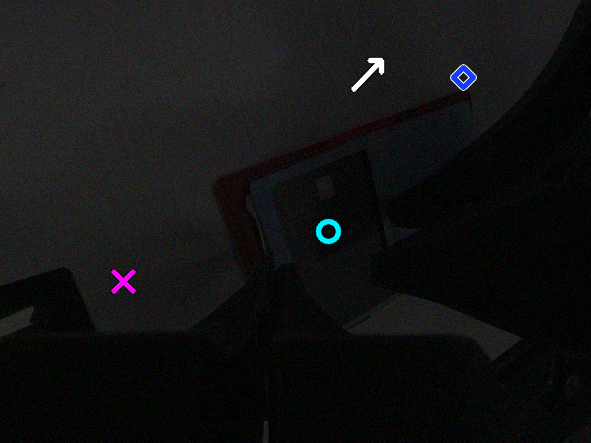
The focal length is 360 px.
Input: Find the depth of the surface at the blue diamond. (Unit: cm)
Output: About 21.1 cm from the camera.
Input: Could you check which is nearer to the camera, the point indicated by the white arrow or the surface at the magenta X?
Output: The closer one is the surface at the magenta X.
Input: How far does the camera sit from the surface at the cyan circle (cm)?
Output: The depth is 17.9 cm.
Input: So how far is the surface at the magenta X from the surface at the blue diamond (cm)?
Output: It's about 21.2 cm.
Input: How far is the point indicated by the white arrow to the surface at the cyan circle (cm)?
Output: My estimate is 9.2 cm.
